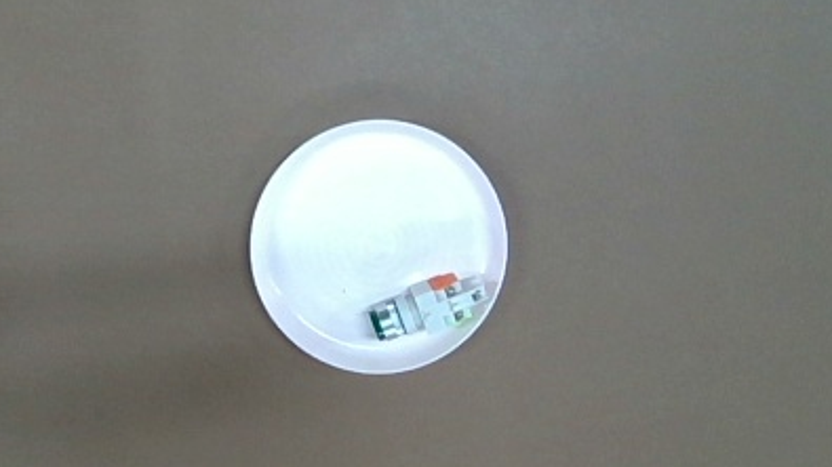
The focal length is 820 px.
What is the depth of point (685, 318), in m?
0.60
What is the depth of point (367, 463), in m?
0.62
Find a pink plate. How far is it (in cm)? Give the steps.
Location: (346, 209)
Edges: (249, 247), (508, 247)
Span in pixels = 508 − 249 = 259 px
Physical span ≈ 18.7 cm
Distance = focal length × physical span / span in pixels = 820 × 18.7 / 259 = 59.2 cm
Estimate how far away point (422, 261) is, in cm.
60.0
